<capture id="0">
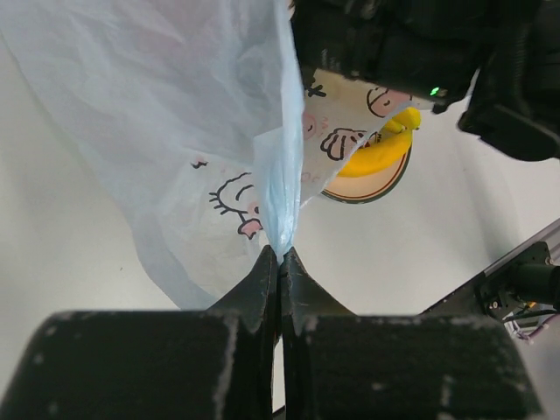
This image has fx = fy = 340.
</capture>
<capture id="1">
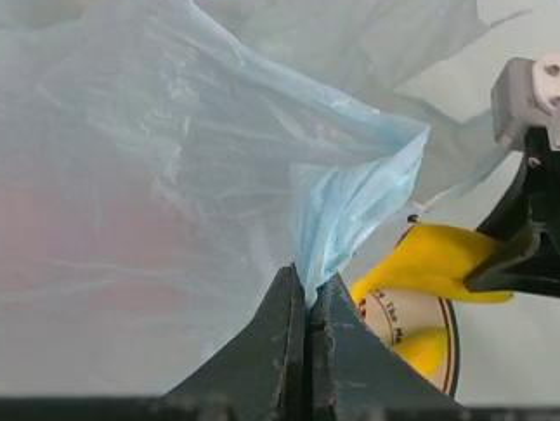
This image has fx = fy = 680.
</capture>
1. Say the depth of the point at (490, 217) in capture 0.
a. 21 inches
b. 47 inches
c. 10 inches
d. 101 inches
a. 21 inches
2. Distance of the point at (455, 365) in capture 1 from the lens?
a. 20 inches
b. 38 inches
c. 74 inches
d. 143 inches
a. 20 inches
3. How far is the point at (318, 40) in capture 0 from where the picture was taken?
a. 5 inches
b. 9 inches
b. 9 inches
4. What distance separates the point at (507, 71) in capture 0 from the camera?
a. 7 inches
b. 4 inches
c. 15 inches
a. 7 inches
